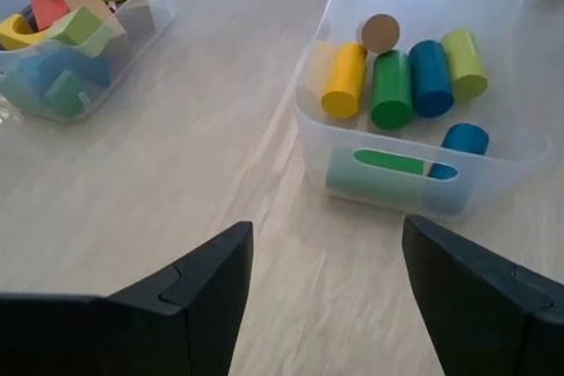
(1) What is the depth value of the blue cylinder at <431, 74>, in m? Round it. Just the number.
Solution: 0.29
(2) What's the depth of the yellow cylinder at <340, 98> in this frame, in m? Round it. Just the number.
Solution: 0.29
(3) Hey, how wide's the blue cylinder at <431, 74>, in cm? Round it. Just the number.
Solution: 3
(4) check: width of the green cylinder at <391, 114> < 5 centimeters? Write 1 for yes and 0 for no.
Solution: 1
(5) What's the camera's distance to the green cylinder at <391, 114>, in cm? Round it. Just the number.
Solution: 28
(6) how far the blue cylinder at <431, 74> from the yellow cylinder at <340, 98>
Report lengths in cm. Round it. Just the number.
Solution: 7
